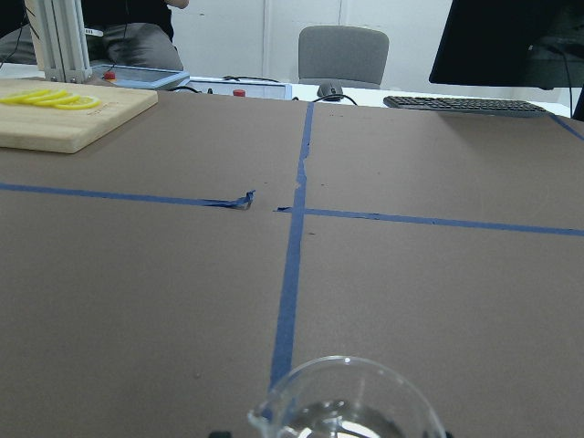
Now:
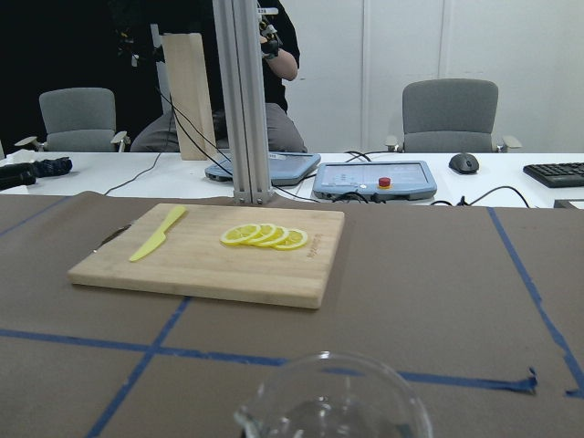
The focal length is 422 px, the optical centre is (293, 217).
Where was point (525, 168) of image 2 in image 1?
[384, 99]
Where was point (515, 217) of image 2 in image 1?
[329, 109]
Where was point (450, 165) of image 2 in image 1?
[318, 93]
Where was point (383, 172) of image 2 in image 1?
[245, 90]
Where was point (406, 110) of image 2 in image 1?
[301, 54]
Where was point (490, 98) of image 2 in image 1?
[381, 48]
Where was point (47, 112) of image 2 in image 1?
out of view
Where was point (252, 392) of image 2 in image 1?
out of view
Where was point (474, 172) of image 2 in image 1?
[337, 100]
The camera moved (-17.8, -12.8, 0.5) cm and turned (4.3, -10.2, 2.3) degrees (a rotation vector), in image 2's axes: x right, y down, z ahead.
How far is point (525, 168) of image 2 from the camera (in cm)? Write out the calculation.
In image 1: (384, 99)
Lens distortion: small
Without the rotation = (384, 99) rotated by (-4.3, 10.2, -2.3) degrees = (460, 122)
Parallax in x = 460 − 525 = -65 px
Pixels from centre = 460 − 293 = 167 px
Depth = (focal length × move right − pixels from centre × move ahead) ÷ parallax = (422 × (-17.8) − 167 × 0.5) ÷ (-65) = (-7511.6 − 83.5) ÷ (-65) = -7595.1 ÷ (-65) = 116.8 cm
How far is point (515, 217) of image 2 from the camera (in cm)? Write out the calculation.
In image 1: (329, 109)
Lens distortion: small
Without the rotation = (329, 109) rotated by (-4.3, 10.2, -2.3) degrees = (402, 137)
Parallax in x = 402 − 515 = -113 px
Pixels from centre = 402 − 293 = 109 px
Depth = (focal length × move right − pixels from centre × move ahead) ÷ parallax = (422 × (-17.8) − 109 × 0.5) ÷ (-113) = (-7511.6 − 54.5) ÷ (-113) = -7566.1 ÷ (-113) = 67.0 cm
